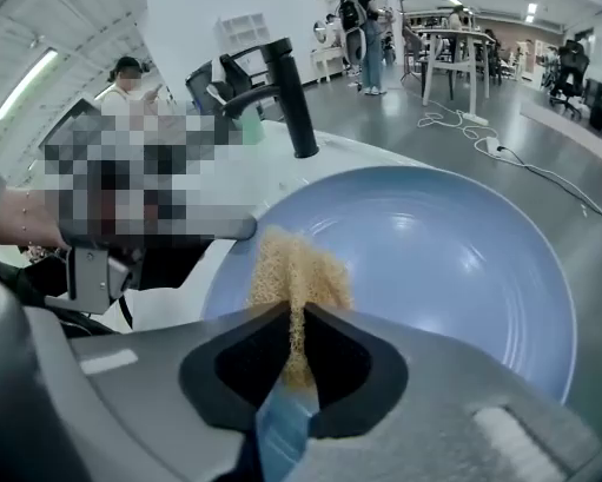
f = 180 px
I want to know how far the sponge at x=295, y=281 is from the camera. 11.4 cm.
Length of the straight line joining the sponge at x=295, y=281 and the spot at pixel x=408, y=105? 215.7 cm.
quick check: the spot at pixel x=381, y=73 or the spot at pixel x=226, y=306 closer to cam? The spot at pixel x=226, y=306.
